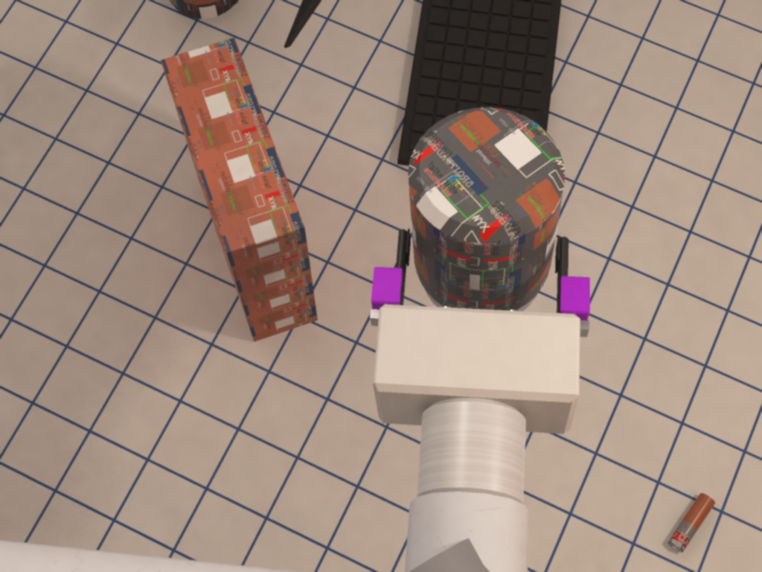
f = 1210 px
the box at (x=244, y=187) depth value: 86.7 centimetres
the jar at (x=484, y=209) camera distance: 60.6 centimetres
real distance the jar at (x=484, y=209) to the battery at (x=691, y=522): 47.6 centimetres
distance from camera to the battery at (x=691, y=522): 97.4 centimetres
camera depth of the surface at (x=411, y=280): 106.1 centimetres
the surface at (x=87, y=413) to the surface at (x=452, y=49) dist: 46.3 centimetres
